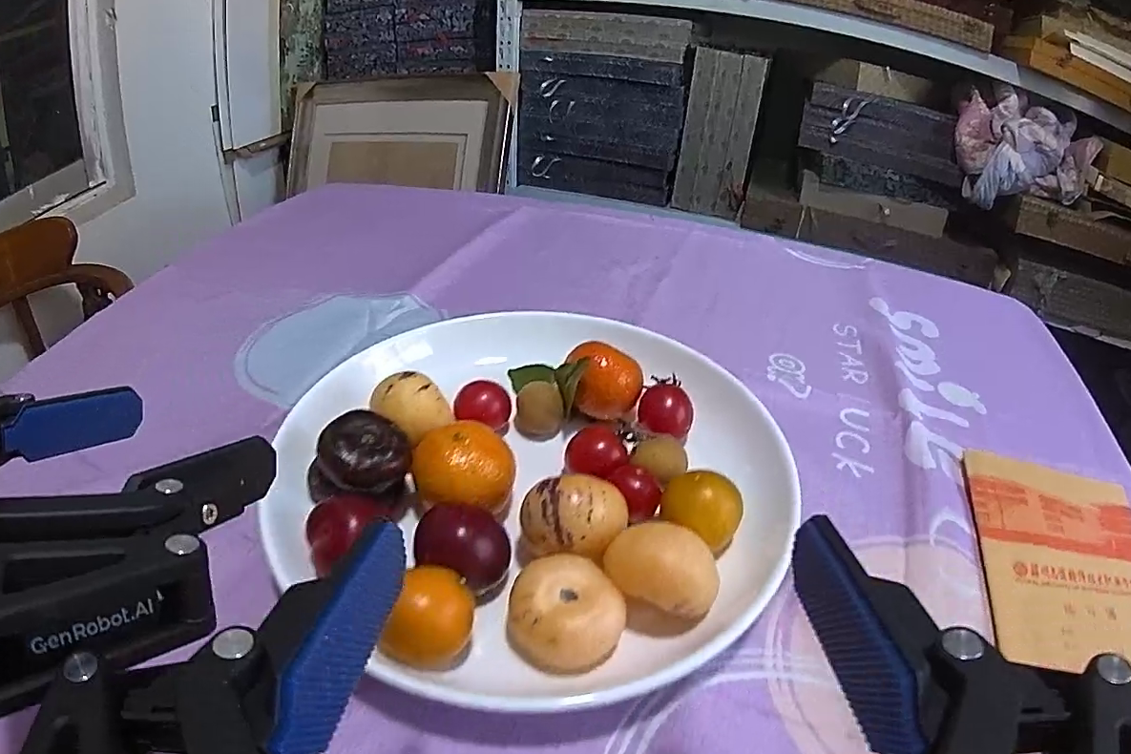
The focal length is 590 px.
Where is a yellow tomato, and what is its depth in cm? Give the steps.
Position in the image: (699, 505)
Endpoints: (669, 481), (737, 528)
Span in the image = sqrt((737 - 669)^2 + (528 - 481)^2) = 83 px
Actual span: about 3.7 cm
Distance = focal length * actual span / span in the image = 590 * 3.7 / 83 = 26.3 cm
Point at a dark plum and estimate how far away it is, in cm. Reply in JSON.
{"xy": [363, 450], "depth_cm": 24.1}
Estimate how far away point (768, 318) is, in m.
0.469
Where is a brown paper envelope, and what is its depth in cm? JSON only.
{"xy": [1074, 585], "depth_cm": 23.3}
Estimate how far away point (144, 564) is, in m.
0.076
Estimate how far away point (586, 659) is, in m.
0.196
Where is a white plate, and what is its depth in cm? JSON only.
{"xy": [758, 508], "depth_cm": 26.6}
